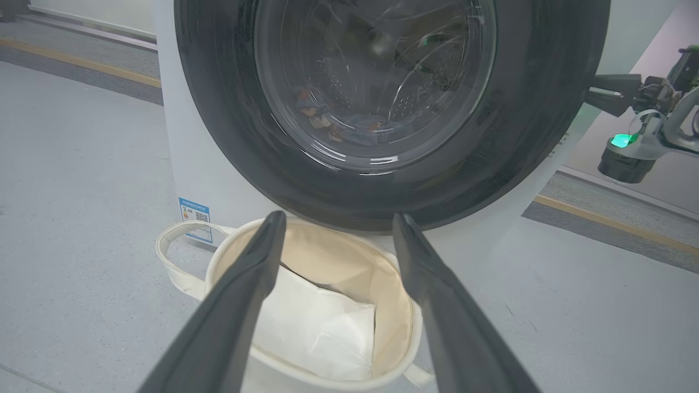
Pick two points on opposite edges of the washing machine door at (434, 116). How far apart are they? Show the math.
Actual size ≈ 46.2 cm
Edges: (201, 116), (574, 116)
Size in pixels = 574 - 201 = 373 px
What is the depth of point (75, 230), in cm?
58.2
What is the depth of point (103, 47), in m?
1.16
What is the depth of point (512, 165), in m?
0.32
